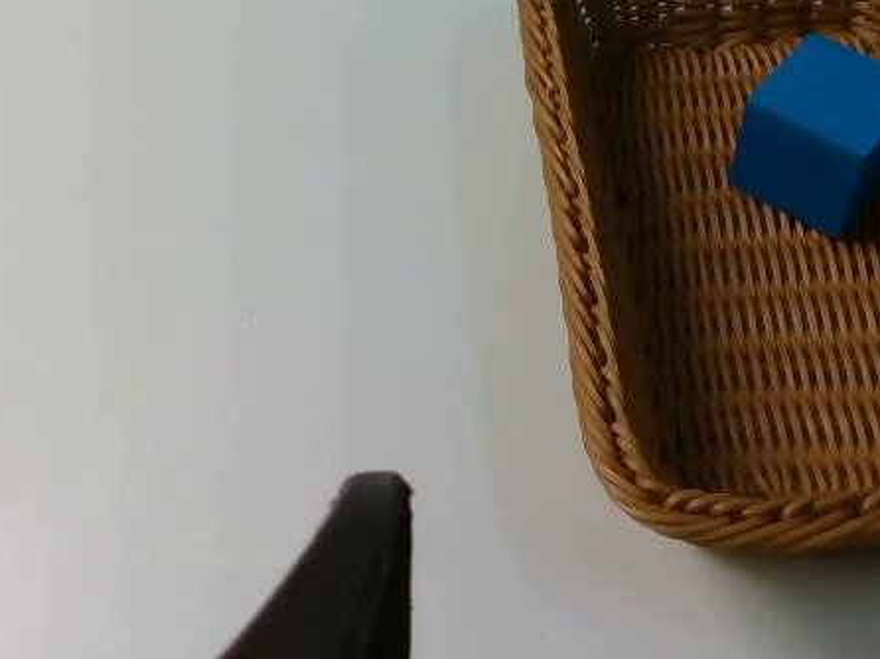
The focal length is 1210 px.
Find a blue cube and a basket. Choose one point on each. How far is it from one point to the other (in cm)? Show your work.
Blue cube: at (827, 131), depth ≈ 45.9 cm
Basket: at (571, 247), depth ≈ 42.8 cm
Gap across the image ≈ 10.8 cm
Depth gap = 45.9 − 42.8 = 3.1 cm
Distance = √(gap across the image² + depth gap²) = √(10.8² + 3.1²) = 11.2 cm
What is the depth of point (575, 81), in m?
0.52
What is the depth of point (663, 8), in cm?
56.6
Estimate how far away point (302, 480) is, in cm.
44.4
